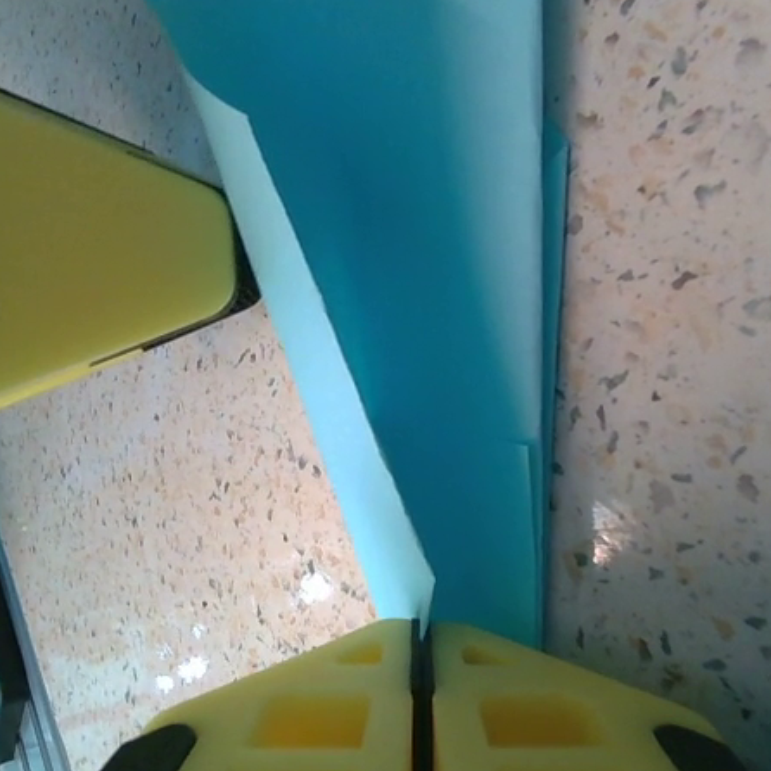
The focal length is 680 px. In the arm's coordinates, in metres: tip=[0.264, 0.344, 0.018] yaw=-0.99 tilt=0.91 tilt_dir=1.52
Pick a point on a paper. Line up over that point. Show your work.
Paper: pixel (427, 206)
Spot straight below the gripper: (475, 636)
Error right in the image: about -0.003 m
Error up in the image: about 0.064 m
Image right, in the arm's axes = (cos(yaw), sin(yaw)) = (cos(-0.99), sin(-0.99)) = (0.549, -0.836)
Image up, in the arm's axes = (-sin(yaw), cos(yaw)) = (0.836, 0.549)
Move = error right * image right + error up * image up = -0.003 * (0.549, -0.836) + 0.064 * (0.836, 0.549) = (0.052, 0.038) m
Target = tip + move = (0.264, 0.344) + (0.052, 0.038) = (0.316, 0.382) m
Length of the move = sqrt(0.052^2 + 0.038^2) = 0.064 m
Lined up already (within 0.02 m)? 0.064 >= 0.02, so no
